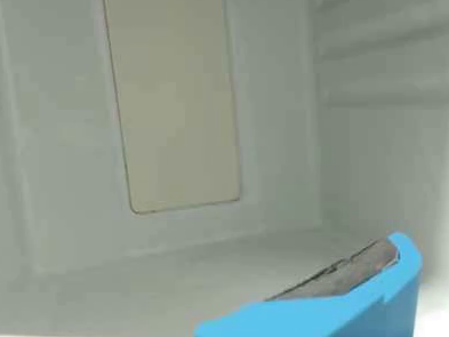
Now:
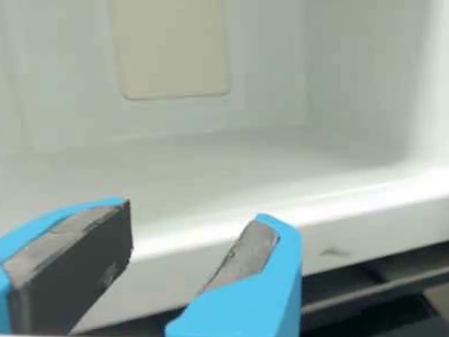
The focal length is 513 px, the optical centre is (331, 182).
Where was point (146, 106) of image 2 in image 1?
[156, 218]
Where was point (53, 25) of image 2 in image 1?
[60, 144]
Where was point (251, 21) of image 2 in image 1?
[264, 124]
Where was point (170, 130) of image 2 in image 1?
[180, 240]
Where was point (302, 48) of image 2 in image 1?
[316, 149]
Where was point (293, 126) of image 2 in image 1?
[308, 228]
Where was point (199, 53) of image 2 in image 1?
[210, 159]
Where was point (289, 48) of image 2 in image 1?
[303, 149]
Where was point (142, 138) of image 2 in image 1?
[150, 252]
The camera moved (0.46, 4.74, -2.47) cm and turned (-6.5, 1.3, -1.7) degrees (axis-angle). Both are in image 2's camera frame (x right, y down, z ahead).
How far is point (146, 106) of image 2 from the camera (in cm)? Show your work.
In image 1: (156, 218)
Lens distortion: small
Without the rotation = (156, 218) rotated by (6.5, -1.3, 1.7) degrees = (143, 154)
Parallax in y = 154 - 106 = 48 px
Pixels from centre = 154 - 182 = -28 px
Depth = (focal length × move down - pixels from centre × move ahead) / parallax = (513 × 4.74 - (-28) × (-2.47)) / 48 = (2431.62 - 69.16) / 48 = 2362.46 / 48 = 49.2 cm
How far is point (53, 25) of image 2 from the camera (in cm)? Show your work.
In image 1: (60, 144)
Lens distortion: small
Without the rotation = (60, 144) rotated by (6.5, -1.3, 1.7) degrees = (43, 75)
Parallax in y = 75 - 25 = 50 px
Pixels from centre = 75 - 182 = -107 px
Depth = (focal length × move down - pixels from centre × move ahead) / parallax = (513 × 4.74 - (-107) × (-2.47)) / 50 = (2431.62 - 264.29) / 50 = 2167.33 / 50 = 43.3 cm
